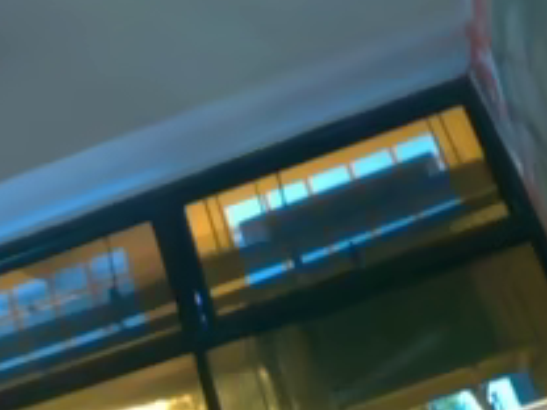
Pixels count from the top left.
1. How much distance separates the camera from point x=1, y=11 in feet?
9.1
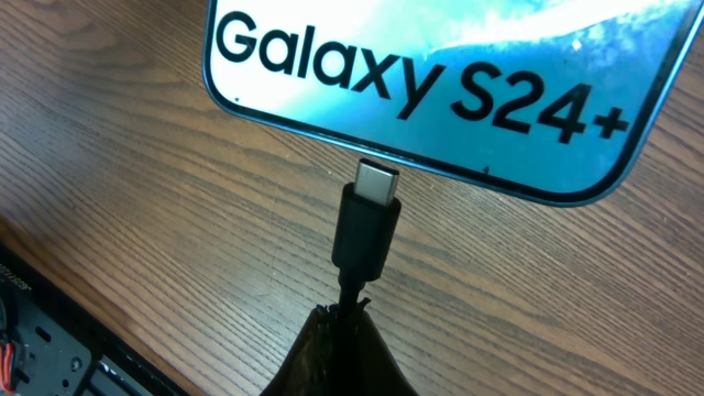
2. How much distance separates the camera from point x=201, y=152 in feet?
0.9
